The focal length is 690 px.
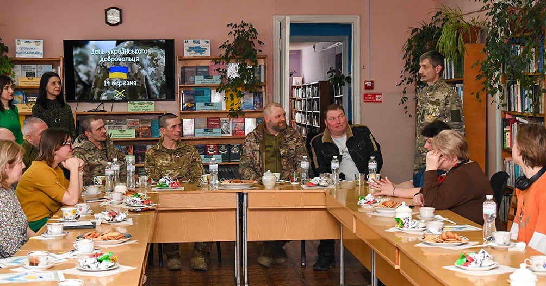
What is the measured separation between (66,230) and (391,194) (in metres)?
2.24

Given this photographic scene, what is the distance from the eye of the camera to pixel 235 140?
873 cm

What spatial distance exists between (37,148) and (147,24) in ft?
10.0

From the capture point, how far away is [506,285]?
2.42m

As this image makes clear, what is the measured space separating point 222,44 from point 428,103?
3116 millimetres

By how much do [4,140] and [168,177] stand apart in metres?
1.99

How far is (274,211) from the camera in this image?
553 centimetres

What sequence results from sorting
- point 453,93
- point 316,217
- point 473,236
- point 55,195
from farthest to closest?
point 453,93
point 316,217
point 55,195
point 473,236

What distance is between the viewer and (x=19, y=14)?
8.41 metres

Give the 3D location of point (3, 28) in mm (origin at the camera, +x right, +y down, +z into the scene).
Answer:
(-3262, -1389, 8384)

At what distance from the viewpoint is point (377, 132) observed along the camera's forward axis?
9.04m

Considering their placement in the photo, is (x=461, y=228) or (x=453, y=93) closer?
(x=461, y=228)

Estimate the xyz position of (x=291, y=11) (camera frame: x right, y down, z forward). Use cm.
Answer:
(24, -169, 884)

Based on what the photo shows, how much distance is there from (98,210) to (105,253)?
1.37 m

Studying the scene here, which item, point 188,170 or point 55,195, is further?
point 188,170

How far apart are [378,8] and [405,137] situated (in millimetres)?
1716

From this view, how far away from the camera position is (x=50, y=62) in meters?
8.37

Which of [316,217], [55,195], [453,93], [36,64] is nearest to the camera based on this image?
[55,195]

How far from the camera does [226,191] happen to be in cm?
544

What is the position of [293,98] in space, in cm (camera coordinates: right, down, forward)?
(45, -99, 1538)

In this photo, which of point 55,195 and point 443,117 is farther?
point 443,117

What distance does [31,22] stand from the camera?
27.7ft

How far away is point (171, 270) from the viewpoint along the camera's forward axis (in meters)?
6.13
